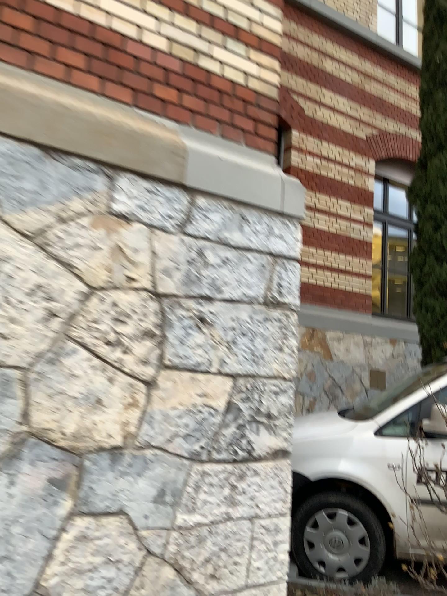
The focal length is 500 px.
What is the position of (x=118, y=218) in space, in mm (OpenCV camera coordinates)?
(-372, -260, 1772)

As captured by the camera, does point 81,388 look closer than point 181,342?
Yes

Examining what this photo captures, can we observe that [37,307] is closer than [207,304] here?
Yes

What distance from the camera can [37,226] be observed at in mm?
1619

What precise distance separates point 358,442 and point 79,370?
234 centimetres

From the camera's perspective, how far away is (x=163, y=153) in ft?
6.12

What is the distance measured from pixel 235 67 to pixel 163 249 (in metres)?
0.99

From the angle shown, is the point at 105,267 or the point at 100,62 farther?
the point at 100,62

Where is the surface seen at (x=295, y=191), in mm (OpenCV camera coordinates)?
(323, -445, 2189)

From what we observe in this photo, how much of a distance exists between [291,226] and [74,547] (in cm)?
146

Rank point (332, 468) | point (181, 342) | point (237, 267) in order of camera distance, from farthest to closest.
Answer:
1. point (332, 468)
2. point (237, 267)
3. point (181, 342)

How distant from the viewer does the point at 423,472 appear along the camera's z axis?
2432 millimetres

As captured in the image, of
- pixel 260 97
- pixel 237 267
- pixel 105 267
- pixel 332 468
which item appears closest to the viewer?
pixel 105 267

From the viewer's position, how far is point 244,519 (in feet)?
6.19

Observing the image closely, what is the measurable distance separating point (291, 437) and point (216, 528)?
1.65m

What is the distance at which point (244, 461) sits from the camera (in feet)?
6.31

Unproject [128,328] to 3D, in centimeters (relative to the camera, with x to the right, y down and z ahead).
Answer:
(-33, 13, 174)

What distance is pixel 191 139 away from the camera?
199cm

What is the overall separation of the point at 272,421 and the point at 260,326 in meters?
0.39

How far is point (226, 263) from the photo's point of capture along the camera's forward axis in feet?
6.51

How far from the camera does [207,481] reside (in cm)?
183

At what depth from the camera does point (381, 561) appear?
10.6ft

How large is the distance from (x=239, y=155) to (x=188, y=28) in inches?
23.8
